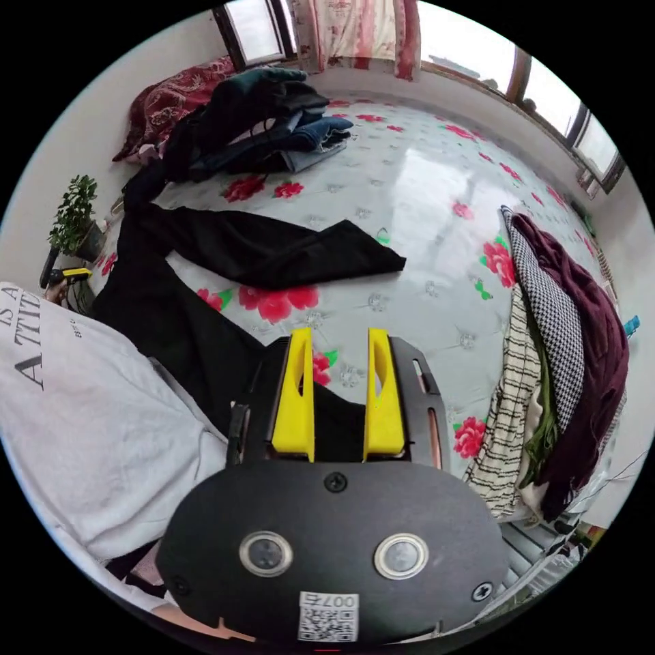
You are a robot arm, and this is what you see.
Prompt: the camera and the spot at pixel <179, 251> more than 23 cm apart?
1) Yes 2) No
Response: 1

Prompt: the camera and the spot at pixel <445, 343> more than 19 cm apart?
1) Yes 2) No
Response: 1

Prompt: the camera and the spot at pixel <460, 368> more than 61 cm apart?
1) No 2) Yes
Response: 1

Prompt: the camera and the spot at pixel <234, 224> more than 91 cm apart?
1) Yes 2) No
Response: 2

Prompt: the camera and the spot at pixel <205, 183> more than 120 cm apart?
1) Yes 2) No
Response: 2

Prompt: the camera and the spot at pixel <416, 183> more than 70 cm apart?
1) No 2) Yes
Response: 1

